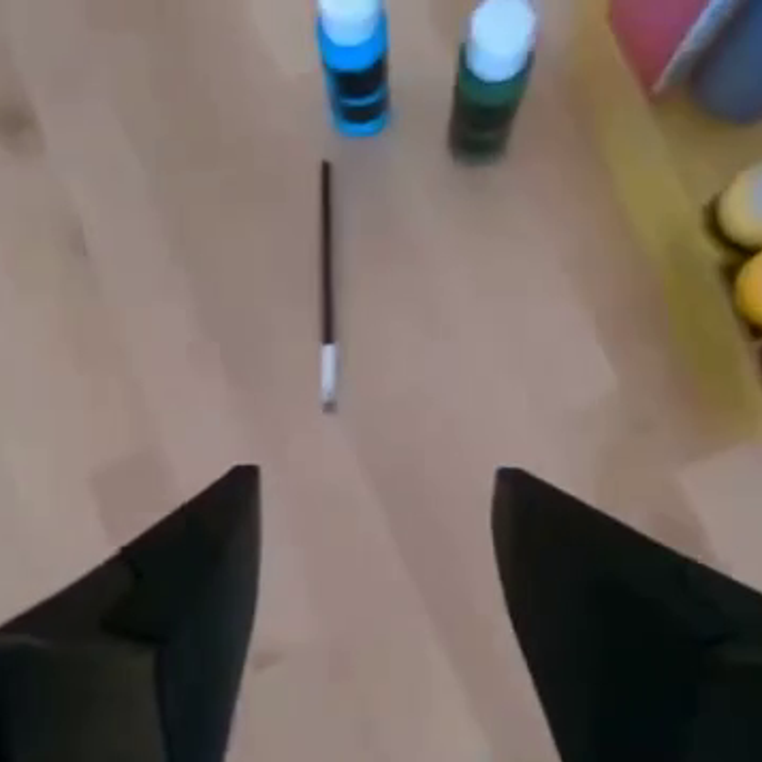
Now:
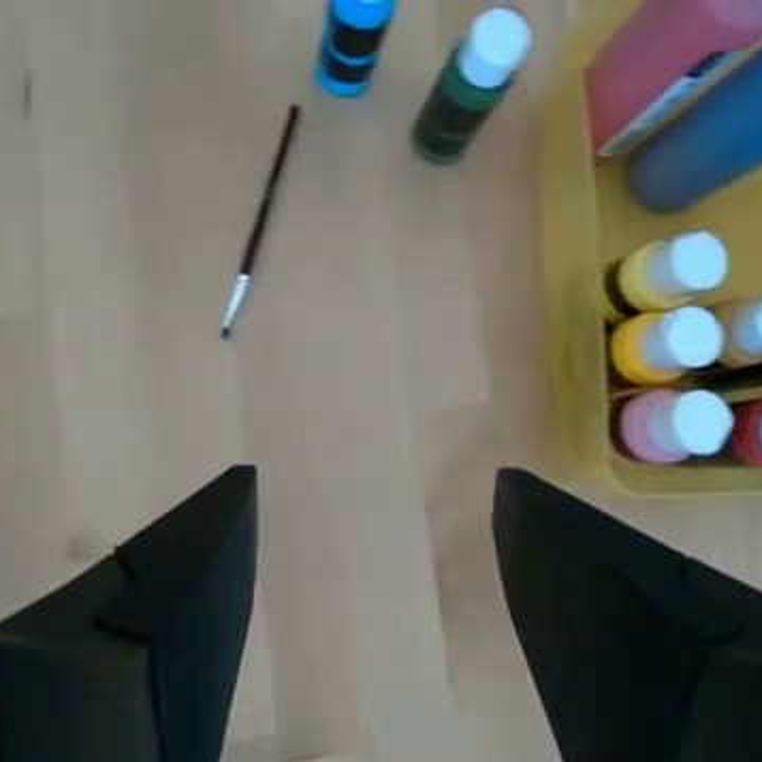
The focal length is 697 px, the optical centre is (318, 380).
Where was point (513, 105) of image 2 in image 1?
[542, 81]
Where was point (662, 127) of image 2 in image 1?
[716, 38]
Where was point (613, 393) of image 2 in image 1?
[756, 343]
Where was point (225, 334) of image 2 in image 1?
[328, 408]
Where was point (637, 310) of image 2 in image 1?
[755, 246]
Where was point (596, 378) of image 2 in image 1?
[730, 333]
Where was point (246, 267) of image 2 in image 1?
[328, 337]
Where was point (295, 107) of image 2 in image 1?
[325, 162]
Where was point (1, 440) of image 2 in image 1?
hidden
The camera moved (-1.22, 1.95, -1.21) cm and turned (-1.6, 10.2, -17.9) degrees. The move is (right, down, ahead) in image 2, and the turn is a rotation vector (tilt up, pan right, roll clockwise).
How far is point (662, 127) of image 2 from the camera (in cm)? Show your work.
Same point in image 1: (716, 38)
Lens distortion: small
Corrected for the turn = (716, 38) rotated by (1.6, -10.2, 17.9) degrees = (649, 156)
Parallax in y = 156 − 127 = 29 px
Pixels from centre = 156 − 380 = -224 px
Depth = (focal length × move down − pixels from centre × move ahead) ÷ parallax = (697 × 1.95 − (-224) × (-1.21)) ÷ 29 = (1359.15 − 271.04) ÷ 29 = 1088.11 ÷ 29 = 37.5 cm
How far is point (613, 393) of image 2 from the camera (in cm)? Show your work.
Same point in image 1: (756, 343)
Lens distortion: small
Corrected for the turn = (756, 343) rotated by (1.6, -10.2, 17.9) degrees = (594, 434)
Parallax in y = 434 − 393 = 41 px
Pixels from centre = 434 − 380 = 54 px
Depth = (focal length × move down − pixels from centre × move ahead) ÷ parallax = (697 × 1.95 − 54 × (-1.21)) ÷ 41 = (1359.15 − (-65.34)) ÷ 41 = 1424.49 ÷ 41 = 34.7 cm
